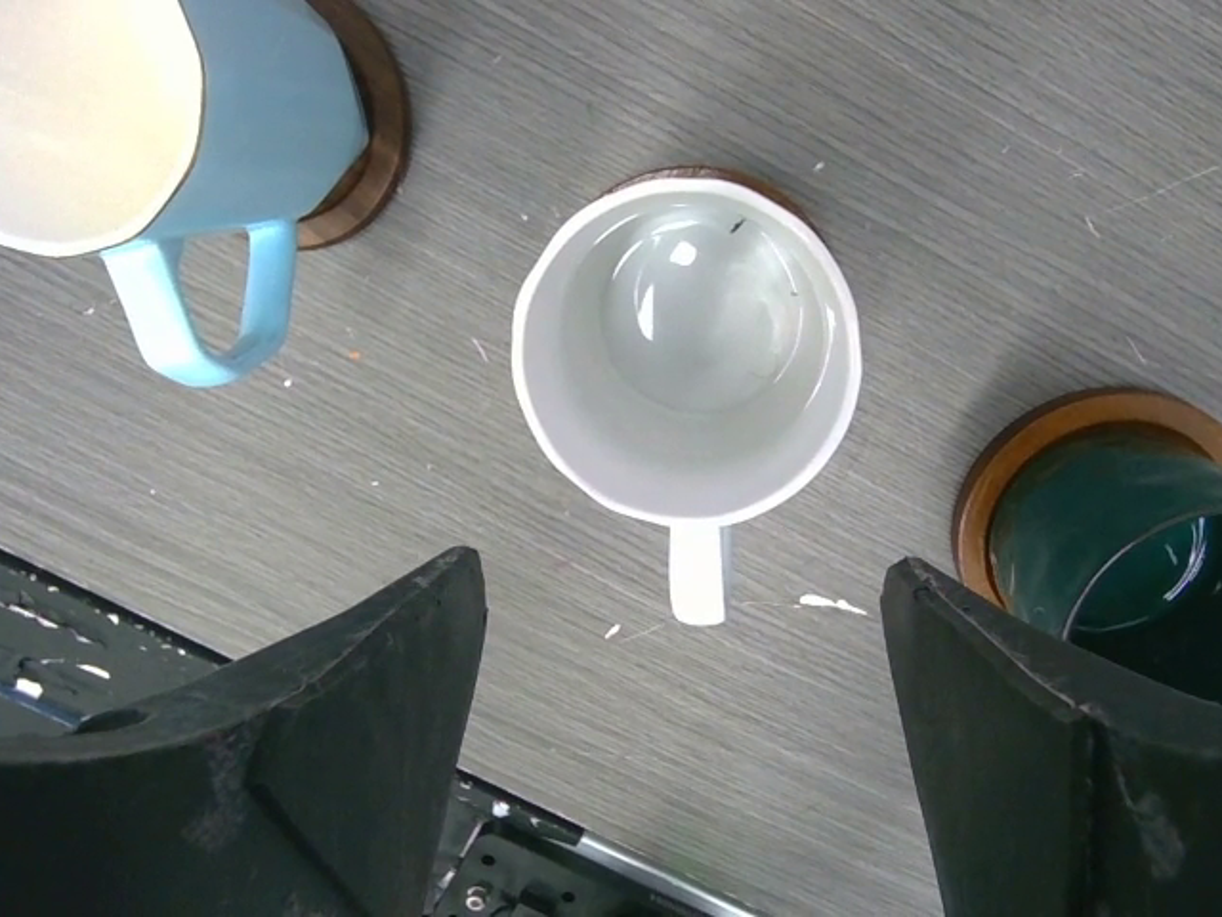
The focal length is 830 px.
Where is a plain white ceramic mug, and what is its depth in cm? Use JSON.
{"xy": [682, 323], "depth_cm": 29.4}
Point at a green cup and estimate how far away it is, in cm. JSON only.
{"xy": [1161, 562], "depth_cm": 30.1}
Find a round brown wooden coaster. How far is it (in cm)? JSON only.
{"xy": [1093, 409], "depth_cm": 29.1}
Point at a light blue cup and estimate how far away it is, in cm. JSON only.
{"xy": [121, 134], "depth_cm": 18.0}
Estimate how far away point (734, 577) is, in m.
0.331
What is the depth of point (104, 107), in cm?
18.0
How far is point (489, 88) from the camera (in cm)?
27.8
